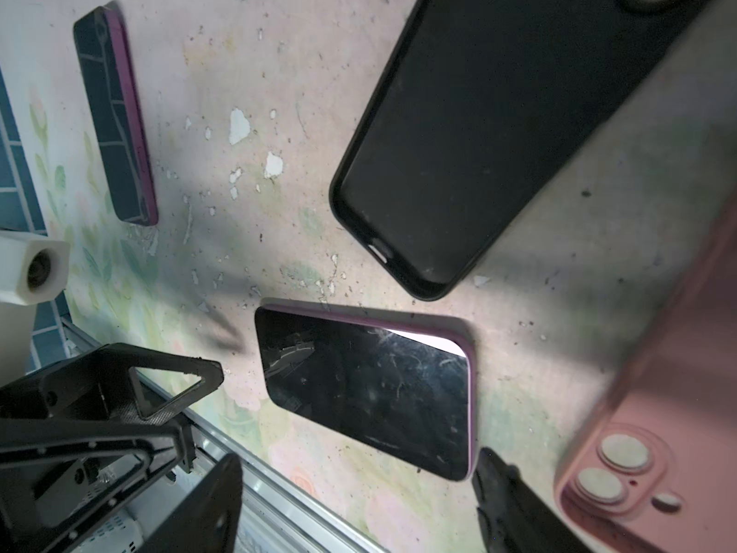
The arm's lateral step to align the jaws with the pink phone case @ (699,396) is 11 cm right.
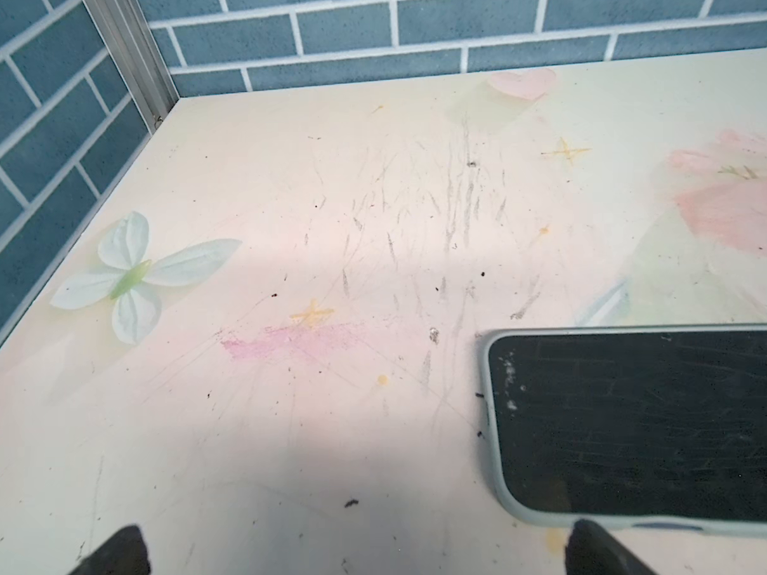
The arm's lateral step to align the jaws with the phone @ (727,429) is 14 cm right.
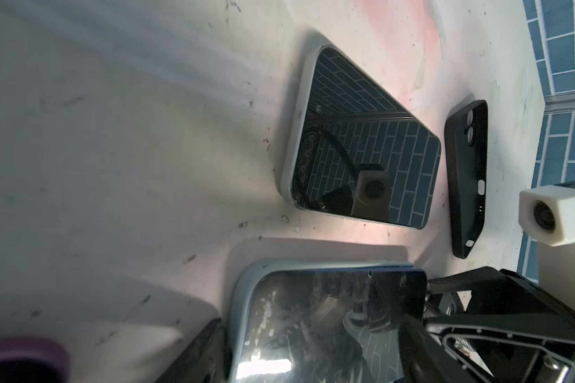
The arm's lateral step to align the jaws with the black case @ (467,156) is 17 cm right.
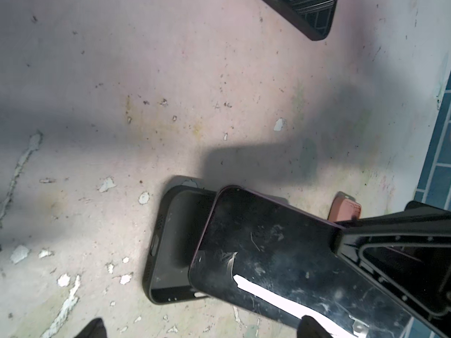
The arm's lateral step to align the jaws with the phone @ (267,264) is 4 cm right.
